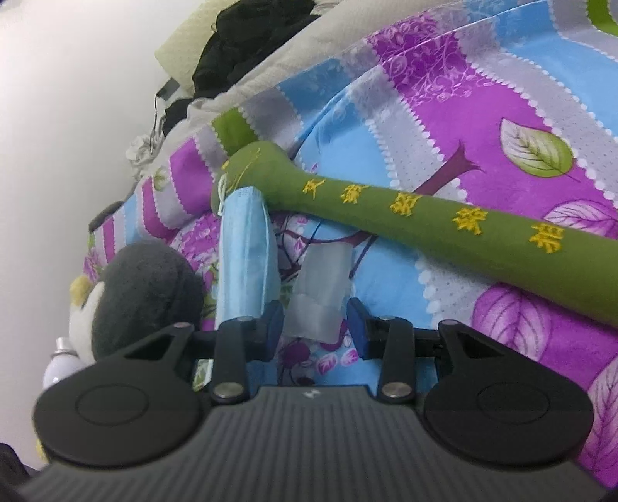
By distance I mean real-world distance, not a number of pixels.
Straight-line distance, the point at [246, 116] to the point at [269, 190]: 0.145 m.
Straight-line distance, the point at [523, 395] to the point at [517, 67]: 0.237 m.
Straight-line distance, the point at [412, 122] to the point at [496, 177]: 0.093 m.
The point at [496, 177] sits 0.128 m from the camera.
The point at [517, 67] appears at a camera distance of 0.156 m.
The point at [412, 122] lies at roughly 0.199 m from the camera.
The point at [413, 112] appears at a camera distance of 0.205 m.
